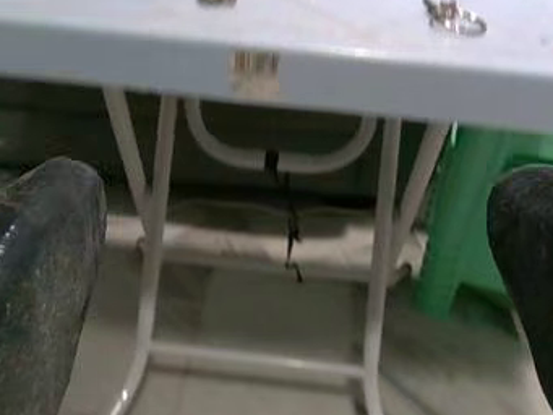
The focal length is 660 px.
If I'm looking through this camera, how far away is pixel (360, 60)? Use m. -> approx. 0.410 metres
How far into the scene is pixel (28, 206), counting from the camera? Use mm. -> approx. 77 millimetres
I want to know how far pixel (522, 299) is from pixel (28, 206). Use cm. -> approx. 6.9 centimetres
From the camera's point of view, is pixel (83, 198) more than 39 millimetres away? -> yep
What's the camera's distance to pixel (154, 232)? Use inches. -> approx. 36.7 inches
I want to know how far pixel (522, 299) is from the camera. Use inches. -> approx. 3.8 inches
